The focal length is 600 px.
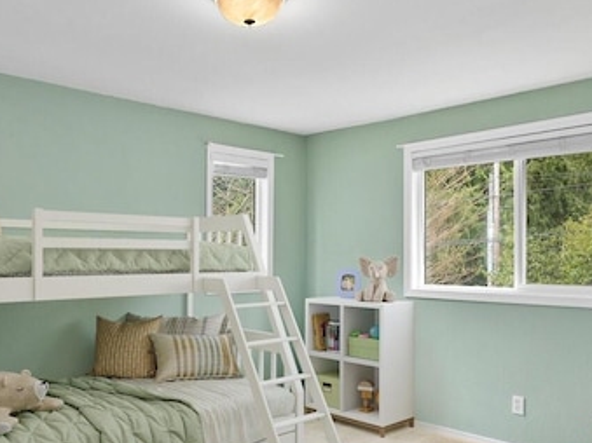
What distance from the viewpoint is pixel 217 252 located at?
335 cm

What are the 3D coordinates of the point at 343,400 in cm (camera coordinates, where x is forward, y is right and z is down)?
(455, 36, 137)

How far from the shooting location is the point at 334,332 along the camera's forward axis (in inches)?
189

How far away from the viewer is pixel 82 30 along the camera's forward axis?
2880 mm

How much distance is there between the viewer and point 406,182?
467 cm

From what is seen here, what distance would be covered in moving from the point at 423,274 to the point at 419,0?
2528mm

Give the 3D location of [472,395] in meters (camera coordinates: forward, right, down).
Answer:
(4.22, 1.23, 1.22)

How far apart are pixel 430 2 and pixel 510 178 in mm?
1971

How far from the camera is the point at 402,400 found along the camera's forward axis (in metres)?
4.45

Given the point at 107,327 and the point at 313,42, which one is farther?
the point at 107,327

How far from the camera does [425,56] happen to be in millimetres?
3331

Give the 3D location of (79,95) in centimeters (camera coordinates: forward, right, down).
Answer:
(387, -142, -82)

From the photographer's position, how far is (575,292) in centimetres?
386

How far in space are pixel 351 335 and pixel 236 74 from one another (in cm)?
216

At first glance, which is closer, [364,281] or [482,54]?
[482,54]

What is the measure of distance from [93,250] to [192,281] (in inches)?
22.9

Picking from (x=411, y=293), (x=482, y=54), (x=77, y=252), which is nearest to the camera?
(x=77, y=252)

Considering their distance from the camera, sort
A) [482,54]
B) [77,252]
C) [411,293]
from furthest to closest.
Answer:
[411,293] → [482,54] → [77,252]

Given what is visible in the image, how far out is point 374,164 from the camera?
4920mm

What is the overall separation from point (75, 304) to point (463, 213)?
2.81 metres

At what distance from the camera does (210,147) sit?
4.60m

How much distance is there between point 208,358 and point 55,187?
4.74 ft
